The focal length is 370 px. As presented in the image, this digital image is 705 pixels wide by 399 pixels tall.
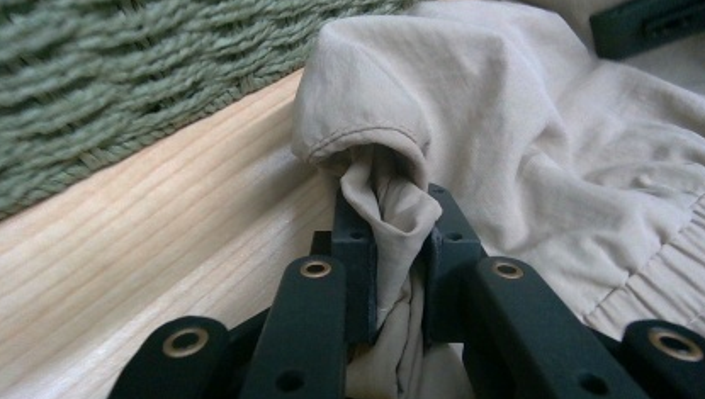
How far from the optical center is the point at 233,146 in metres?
0.129

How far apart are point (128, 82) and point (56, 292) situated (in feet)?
0.196

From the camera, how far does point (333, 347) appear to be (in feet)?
0.173

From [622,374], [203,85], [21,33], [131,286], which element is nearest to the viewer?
[622,374]

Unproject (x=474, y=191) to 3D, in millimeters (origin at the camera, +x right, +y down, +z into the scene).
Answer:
(35, -2, 104)

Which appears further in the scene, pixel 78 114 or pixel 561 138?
pixel 561 138

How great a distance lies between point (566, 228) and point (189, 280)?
109mm

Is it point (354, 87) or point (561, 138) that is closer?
point (354, 87)

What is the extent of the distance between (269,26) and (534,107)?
0.298ft

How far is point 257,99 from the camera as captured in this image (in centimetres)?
14.1

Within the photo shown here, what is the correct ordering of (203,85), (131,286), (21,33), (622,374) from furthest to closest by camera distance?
(203,85), (131,286), (21,33), (622,374)

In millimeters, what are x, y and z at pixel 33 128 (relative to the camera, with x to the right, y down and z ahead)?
(-80, -18, 92)

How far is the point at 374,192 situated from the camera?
0.301ft

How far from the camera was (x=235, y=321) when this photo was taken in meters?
0.101

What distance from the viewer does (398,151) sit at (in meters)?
0.090

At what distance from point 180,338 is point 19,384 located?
6.1 cm

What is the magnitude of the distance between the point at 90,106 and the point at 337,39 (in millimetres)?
68

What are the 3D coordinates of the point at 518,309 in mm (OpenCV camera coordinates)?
(28, 18, 61)

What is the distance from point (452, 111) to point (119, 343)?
10.8 cm

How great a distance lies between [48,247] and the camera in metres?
0.102

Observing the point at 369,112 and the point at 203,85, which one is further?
the point at 203,85

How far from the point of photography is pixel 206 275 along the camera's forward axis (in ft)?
0.346

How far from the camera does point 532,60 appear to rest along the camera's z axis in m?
0.144
